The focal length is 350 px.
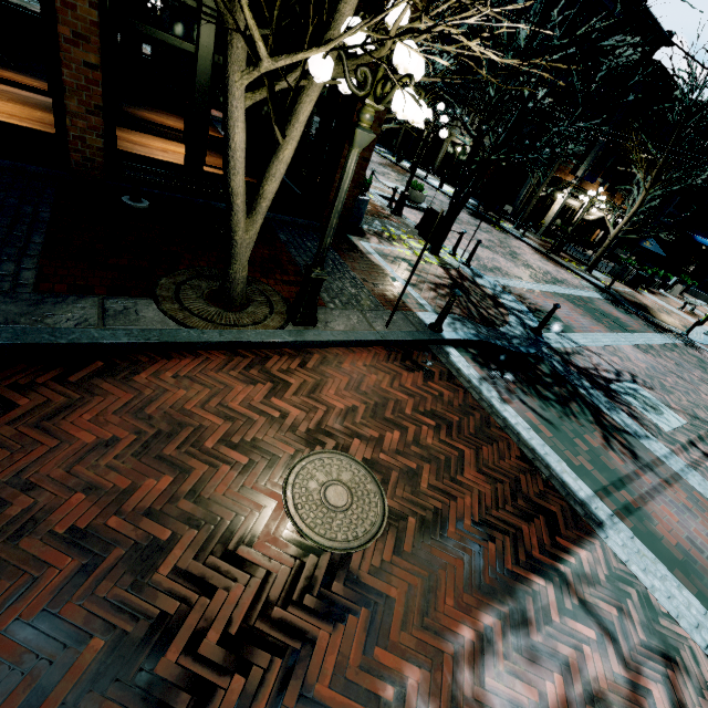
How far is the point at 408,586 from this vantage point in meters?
2.99

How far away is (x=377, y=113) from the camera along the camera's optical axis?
787 centimetres

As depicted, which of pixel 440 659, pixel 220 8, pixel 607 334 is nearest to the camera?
pixel 440 659

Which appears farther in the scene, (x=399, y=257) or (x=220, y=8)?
(x=399, y=257)

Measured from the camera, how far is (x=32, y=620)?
2082 mm

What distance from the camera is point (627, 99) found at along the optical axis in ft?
60.7

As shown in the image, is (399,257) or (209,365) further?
(399,257)

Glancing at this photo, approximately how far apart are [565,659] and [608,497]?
8.58 feet

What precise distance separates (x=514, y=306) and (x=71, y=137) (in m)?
10.4

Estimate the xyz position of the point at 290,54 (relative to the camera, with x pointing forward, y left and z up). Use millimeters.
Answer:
(3146, 565, 2660)

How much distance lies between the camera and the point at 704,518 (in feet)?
17.2

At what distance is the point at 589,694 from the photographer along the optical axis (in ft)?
9.27

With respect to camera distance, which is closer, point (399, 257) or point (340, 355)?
point (340, 355)

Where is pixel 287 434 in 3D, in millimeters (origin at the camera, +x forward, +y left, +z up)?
(3785, 716, -858)

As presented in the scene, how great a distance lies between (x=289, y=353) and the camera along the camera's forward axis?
4.88m

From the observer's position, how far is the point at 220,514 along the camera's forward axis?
114 inches

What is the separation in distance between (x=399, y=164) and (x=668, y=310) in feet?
69.6

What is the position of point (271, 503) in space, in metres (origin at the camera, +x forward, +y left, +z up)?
(3.13, 0.73, -1.33)

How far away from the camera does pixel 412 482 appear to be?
3863 mm

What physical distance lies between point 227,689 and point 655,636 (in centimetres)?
398

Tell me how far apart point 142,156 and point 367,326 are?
17.8 feet

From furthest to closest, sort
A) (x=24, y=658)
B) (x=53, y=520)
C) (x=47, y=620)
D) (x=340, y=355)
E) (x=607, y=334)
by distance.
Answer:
(x=607, y=334) > (x=340, y=355) > (x=53, y=520) > (x=47, y=620) > (x=24, y=658)

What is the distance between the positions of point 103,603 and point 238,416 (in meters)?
1.80
